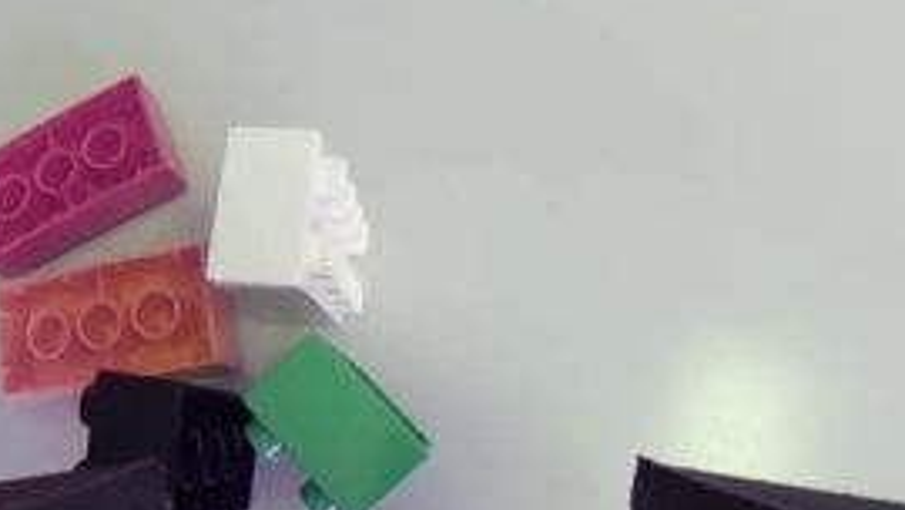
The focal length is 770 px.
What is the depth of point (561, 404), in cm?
19.5
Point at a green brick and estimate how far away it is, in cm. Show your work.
Location: (340, 427)
Endpoints: (272, 369), (387, 495)
Size in pixels = sqrt((387 - 272)^2 + (495 - 369)^2) = 171 px
True size ≈ 3.1 cm
Distance from the camera = focal length * true size / size in pixels = 770 * 3.1 / 171 = 14.0 cm
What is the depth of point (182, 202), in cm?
21.0
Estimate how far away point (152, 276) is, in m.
0.19
